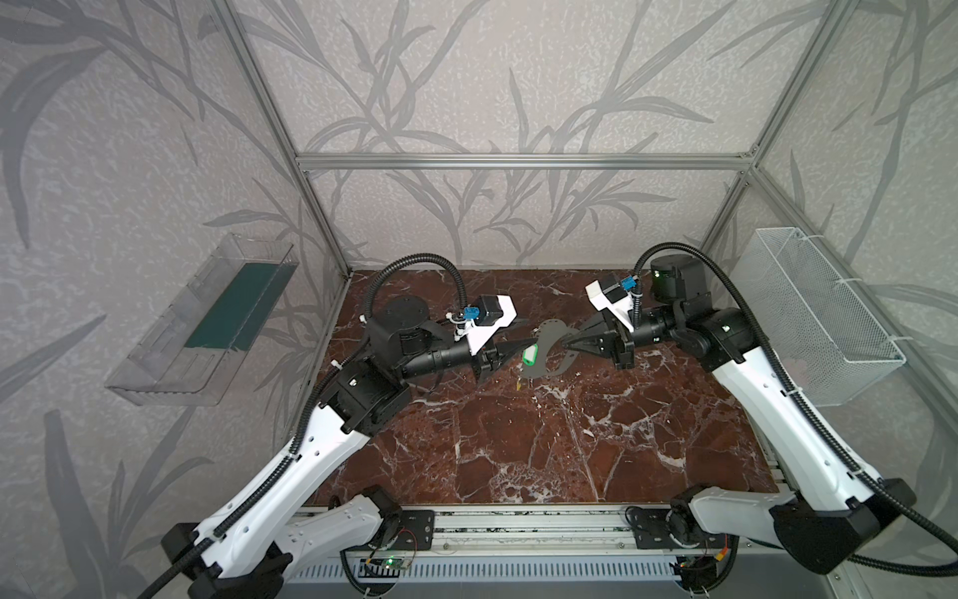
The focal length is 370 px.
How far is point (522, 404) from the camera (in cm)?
93.5
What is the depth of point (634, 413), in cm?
92.4
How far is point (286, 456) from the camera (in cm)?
40.2
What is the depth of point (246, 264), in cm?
79.9
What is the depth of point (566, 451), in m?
0.86
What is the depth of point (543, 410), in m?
0.93
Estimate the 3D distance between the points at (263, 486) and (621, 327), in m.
0.48
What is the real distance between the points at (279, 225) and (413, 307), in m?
0.71
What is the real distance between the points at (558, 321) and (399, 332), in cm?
24.1
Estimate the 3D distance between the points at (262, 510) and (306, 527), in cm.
16.7
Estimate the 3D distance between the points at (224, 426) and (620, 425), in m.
0.87
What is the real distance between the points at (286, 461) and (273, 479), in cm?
2.0
